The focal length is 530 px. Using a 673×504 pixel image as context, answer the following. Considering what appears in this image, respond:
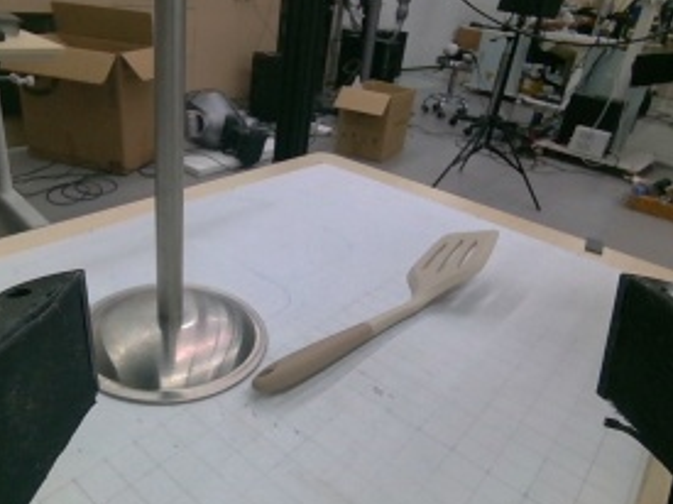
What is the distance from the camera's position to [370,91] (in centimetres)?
289.2

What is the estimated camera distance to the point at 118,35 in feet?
7.262

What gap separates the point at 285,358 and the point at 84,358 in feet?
0.955

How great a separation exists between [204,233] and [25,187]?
1.815 m

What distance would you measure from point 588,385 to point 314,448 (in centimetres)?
23.4

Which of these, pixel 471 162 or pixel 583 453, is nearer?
pixel 583 453

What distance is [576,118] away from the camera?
3.428 meters

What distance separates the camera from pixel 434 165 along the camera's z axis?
9.847ft

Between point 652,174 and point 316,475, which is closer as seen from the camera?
point 316,475

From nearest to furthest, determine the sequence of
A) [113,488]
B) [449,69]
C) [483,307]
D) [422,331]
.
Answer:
1. [113,488]
2. [422,331]
3. [483,307]
4. [449,69]

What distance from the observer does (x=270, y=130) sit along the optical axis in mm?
2670

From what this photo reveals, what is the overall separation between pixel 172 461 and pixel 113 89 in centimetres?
205.9

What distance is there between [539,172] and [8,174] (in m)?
2.730

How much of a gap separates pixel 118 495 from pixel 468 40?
4.124 metres

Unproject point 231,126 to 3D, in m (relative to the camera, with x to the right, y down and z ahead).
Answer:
(-0.514, -0.609, 2.555)

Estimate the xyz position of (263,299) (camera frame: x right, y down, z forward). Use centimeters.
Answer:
(-6.6, 4.2, 46.5)

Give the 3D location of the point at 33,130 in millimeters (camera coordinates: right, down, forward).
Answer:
(-1318, -527, 2210)

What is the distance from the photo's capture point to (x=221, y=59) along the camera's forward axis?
10.316 ft

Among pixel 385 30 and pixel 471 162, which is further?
pixel 385 30

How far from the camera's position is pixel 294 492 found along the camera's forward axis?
29.6 cm

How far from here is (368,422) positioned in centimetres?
35.4

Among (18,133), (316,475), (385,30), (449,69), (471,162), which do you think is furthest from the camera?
(449,69)

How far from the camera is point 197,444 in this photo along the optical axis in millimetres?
314
